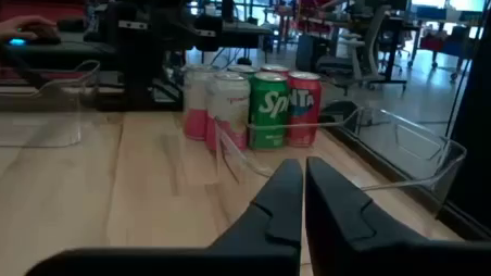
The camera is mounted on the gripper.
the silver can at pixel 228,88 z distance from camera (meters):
0.53
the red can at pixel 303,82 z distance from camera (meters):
0.58
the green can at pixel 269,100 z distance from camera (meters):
0.55
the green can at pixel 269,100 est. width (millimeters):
59
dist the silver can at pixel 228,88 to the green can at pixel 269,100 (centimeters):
7
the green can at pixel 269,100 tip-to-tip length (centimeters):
12
